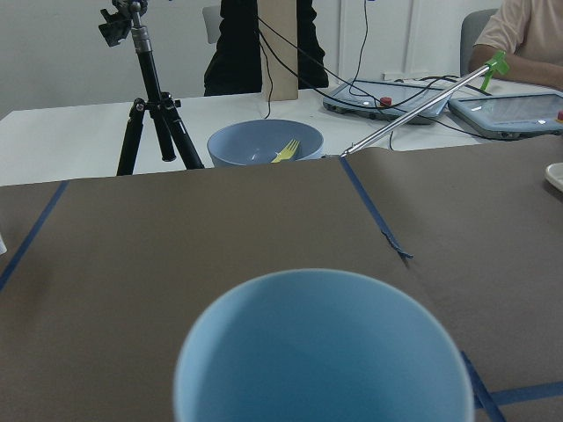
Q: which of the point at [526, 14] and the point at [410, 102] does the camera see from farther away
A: point at [526, 14]
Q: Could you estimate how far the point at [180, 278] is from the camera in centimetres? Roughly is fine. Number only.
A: 40
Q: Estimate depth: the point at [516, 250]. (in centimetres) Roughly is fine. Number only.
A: 42
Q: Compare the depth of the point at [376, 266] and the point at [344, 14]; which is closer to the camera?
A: point at [376, 266]
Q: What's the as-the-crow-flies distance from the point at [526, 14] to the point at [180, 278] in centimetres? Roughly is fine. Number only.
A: 142
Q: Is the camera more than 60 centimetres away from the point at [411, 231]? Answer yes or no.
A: No.
